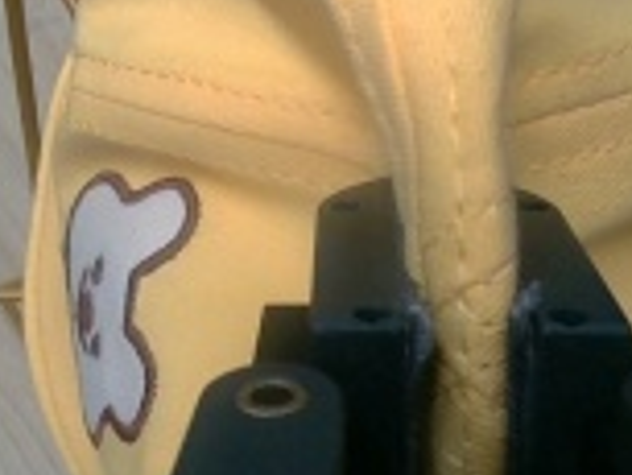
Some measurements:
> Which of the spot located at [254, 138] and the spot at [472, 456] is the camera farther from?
The spot located at [254, 138].
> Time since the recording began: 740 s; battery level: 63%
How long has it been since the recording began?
740 s
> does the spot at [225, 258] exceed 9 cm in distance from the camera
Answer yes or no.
Yes.
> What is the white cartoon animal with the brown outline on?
Yellow fabric
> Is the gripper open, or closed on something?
Closed on something
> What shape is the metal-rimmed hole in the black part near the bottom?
Round
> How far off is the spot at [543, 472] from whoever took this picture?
8.0 cm.
